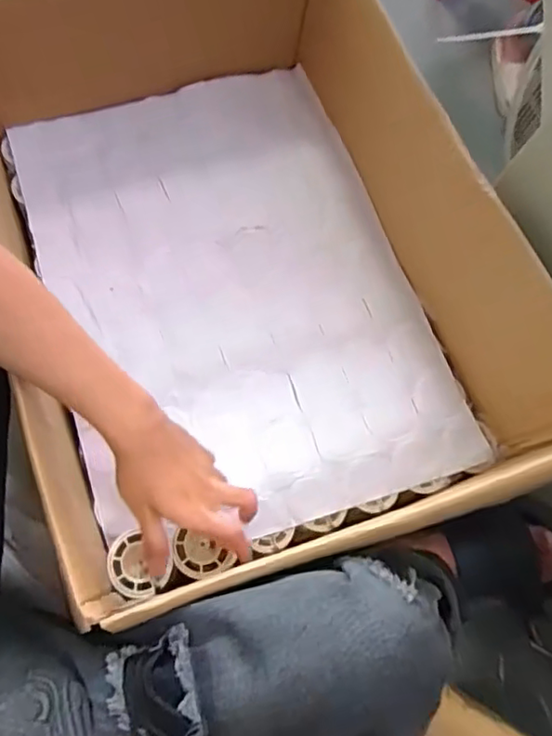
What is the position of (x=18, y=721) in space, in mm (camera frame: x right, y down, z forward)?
(-167, 224, 373)

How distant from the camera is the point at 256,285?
0.660 metres

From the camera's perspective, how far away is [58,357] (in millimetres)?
397

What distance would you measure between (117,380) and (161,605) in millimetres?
157

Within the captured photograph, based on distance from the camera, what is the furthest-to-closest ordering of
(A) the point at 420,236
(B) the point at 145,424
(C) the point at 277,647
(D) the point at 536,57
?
(A) the point at 420,236, (D) the point at 536,57, (B) the point at 145,424, (C) the point at 277,647

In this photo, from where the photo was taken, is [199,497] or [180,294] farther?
[180,294]

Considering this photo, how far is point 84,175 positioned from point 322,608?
53.6cm

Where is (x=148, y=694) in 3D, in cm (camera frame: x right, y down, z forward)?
(-7.9, 19.3, 35.4)

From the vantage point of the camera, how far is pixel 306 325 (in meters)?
0.655

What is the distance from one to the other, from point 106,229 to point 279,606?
1.497ft

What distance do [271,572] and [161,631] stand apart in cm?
8.1

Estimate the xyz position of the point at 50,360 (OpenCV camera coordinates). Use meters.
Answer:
(-0.160, -0.006, 0.395)

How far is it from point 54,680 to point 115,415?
0.179 meters

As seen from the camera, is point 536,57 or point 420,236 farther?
point 420,236

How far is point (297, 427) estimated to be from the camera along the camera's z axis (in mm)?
606

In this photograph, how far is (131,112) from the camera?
69.5cm

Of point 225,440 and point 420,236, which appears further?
point 420,236

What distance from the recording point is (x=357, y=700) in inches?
13.25

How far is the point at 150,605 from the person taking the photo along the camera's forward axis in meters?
0.382

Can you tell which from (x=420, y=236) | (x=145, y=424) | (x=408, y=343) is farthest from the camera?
(x=420, y=236)

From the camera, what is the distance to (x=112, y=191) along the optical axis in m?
0.656

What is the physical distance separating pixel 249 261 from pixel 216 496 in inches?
11.25

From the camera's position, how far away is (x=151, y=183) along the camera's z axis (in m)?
0.670
